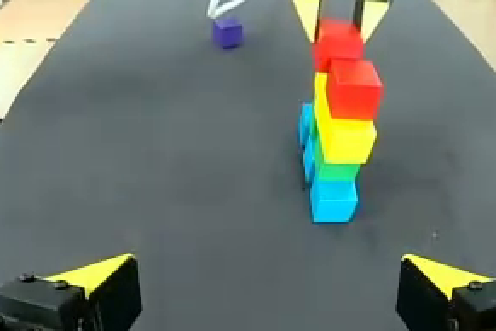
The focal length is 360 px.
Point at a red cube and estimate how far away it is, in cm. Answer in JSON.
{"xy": [357, 87], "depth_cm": 22.5}
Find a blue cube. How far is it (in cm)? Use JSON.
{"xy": [333, 198], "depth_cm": 26.8}
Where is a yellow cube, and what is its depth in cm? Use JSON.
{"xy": [345, 139], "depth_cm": 23.8}
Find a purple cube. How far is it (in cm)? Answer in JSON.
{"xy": [227, 28], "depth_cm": 44.2}
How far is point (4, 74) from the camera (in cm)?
155.5
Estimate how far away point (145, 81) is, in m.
0.392
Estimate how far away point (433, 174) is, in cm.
33.4
